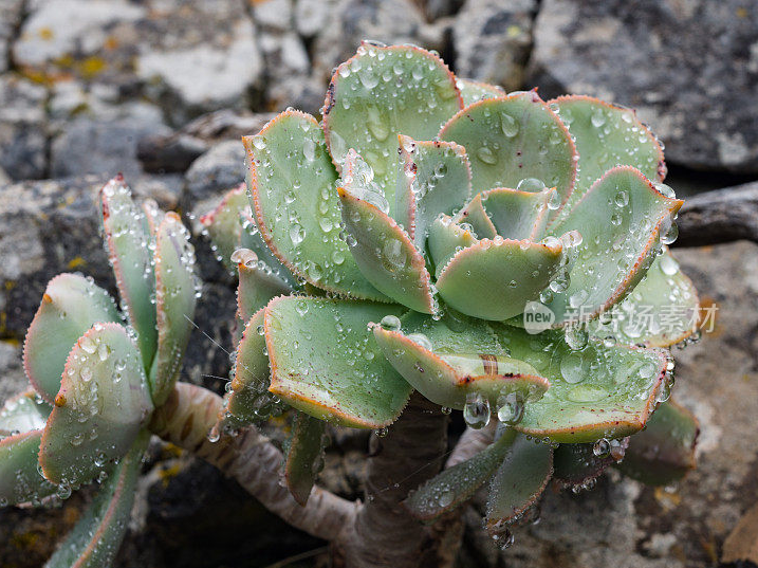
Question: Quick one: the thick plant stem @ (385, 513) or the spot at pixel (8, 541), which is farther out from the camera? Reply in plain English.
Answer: Depth comparison of the spot at pixel (8, 541) and the thick plant stem @ (385, 513): the farther is the spot at pixel (8, 541).

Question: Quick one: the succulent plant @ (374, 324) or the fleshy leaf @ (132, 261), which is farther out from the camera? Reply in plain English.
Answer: Depth comparison of the fleshy leaf @ (132, 261) and the succulent plant @ (374, 324): the farther is the fleshy leaf.

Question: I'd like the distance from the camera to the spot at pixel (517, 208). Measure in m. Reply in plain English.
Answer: The z-distance from the camera to the spot at pixel (517, 208) is 0.255 m.

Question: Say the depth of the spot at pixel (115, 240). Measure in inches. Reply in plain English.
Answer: Along the camera's viewing axis, the spot at pixel (115, 240) is 10.9 in out.

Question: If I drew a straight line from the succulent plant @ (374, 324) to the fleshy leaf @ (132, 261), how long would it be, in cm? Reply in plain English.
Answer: Measured in 3D, the distance from the succulent plant @ (374, 324) to the fleshy leaf @ (132, 261) is 7.2 cm.

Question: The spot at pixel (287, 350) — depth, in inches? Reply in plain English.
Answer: The spot at pixel (287, 350) sits 9.2 in from the camera.

